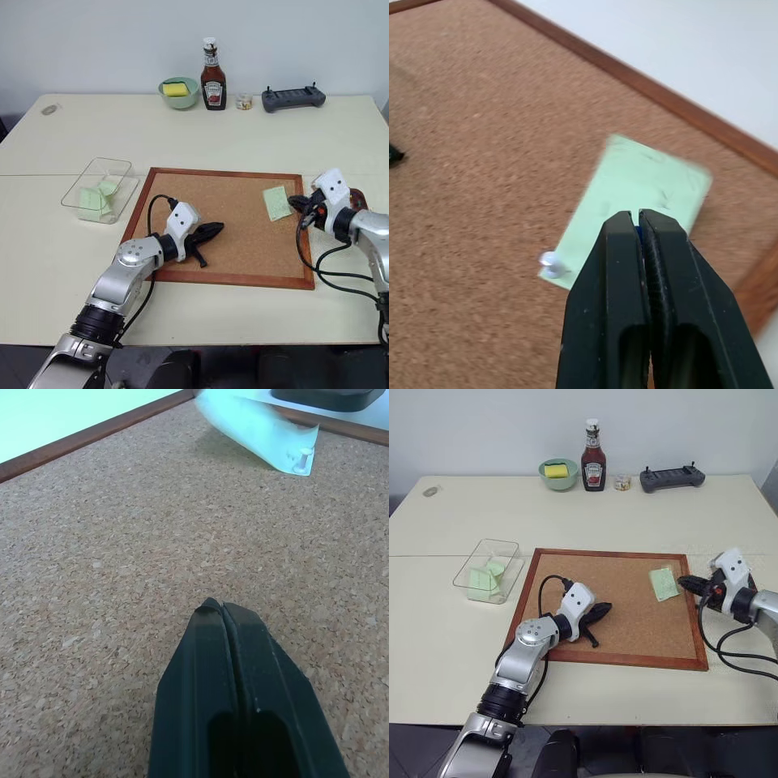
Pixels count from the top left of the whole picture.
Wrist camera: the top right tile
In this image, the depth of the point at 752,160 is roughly 19.4 centimeters.
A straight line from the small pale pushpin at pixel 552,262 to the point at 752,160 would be 13.2 centimeters long.
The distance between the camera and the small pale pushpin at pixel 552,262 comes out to 14.4 centimeters.
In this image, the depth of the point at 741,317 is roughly 6.1 centimeters.
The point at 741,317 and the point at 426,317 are 12.4 centimeters apart.
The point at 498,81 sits 24.3 centimeters from the camera.
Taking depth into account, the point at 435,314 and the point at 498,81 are 16.5 centimeters apart.
